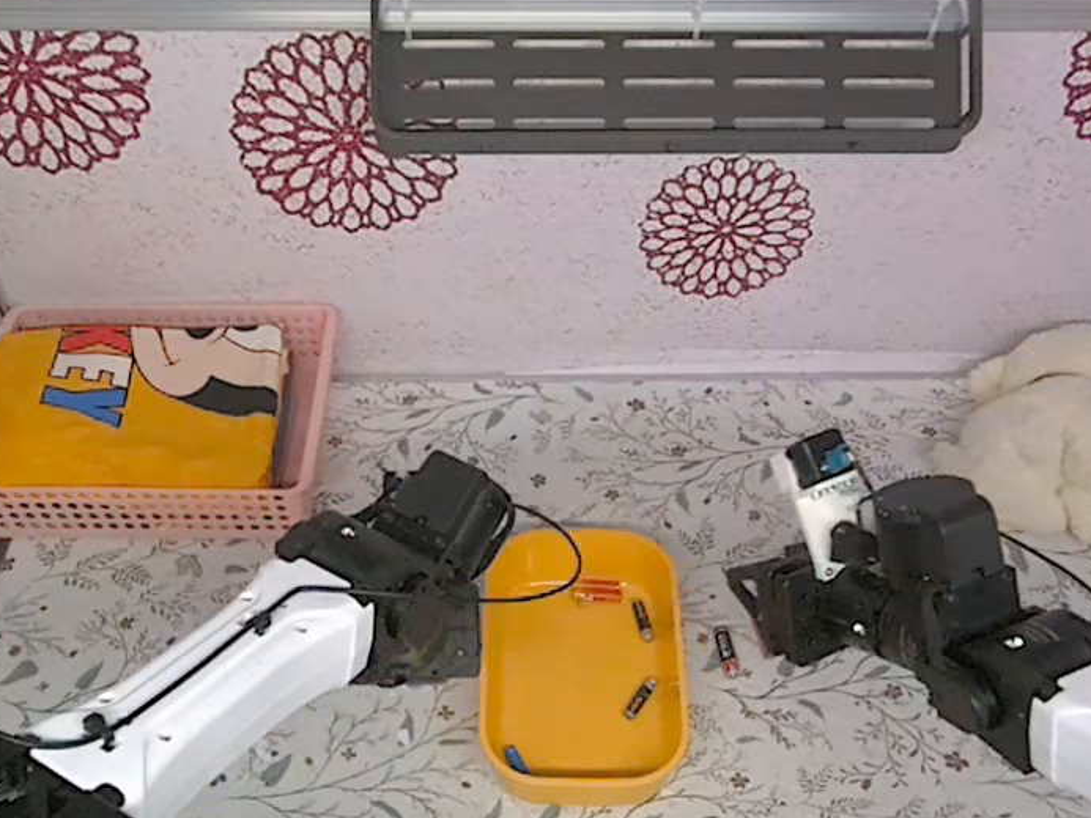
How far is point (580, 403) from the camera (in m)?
1.23
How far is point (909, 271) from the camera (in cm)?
118.8
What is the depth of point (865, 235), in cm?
116.0
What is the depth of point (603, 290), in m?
1.21
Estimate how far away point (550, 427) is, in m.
1.21
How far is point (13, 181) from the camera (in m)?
1.09
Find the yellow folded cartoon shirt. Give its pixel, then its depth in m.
(199, 405), 1.126 m
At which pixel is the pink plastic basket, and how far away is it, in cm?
(76, 419), 108.9 cm
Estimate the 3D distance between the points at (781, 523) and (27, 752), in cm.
79.4
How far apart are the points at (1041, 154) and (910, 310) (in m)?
0.20
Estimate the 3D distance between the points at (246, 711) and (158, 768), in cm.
5.9
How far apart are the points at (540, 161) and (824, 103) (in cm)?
26.5
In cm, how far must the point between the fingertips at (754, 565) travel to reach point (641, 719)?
19.8
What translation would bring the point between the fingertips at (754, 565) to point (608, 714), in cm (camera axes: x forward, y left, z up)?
12.6, 10.0, -13.4
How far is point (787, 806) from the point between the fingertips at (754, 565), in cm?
21.8
